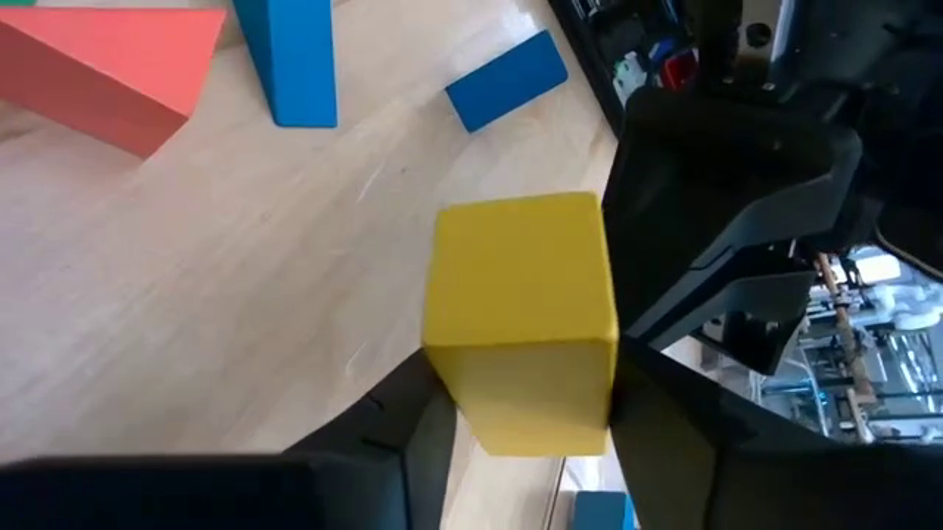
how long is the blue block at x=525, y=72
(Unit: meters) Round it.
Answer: 0.06 m
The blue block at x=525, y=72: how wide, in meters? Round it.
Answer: 0.03 m
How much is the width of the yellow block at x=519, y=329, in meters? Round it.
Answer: 0.03 m
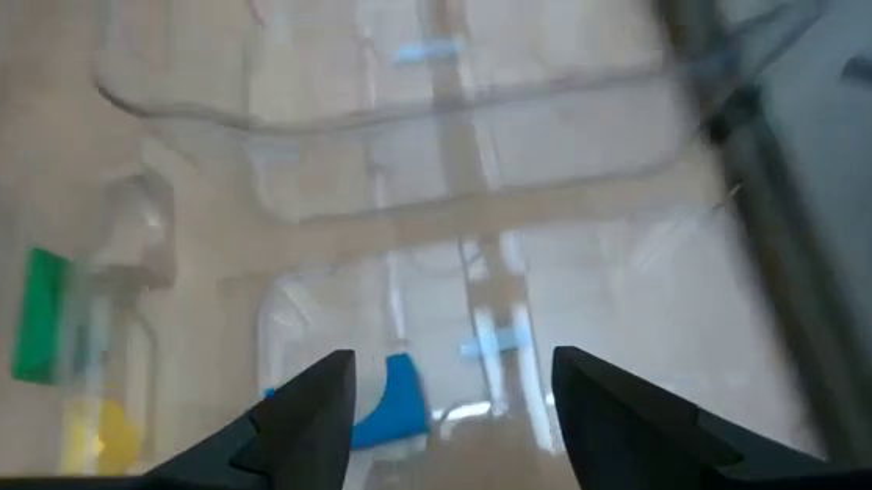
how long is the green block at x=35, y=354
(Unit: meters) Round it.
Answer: 0.06 m
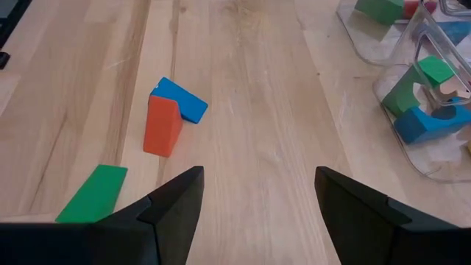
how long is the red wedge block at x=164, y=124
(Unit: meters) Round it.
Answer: 0.06 m
